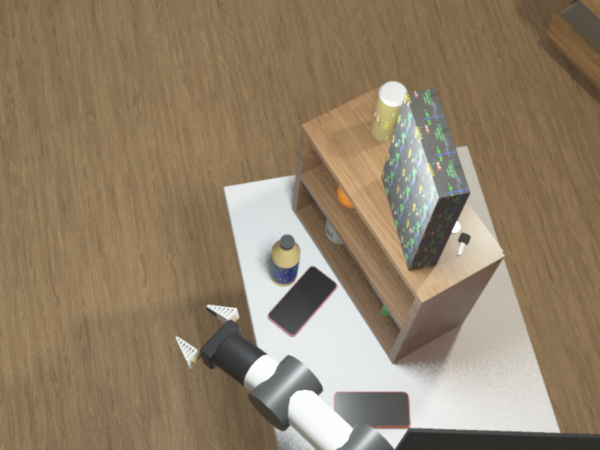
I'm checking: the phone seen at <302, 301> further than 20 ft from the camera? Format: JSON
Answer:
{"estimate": false}
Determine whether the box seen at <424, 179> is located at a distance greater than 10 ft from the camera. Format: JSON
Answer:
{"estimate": false}
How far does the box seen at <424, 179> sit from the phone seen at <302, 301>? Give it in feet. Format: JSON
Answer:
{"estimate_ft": 2.1}
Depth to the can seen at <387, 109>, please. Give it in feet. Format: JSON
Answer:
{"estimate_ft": 6.0}
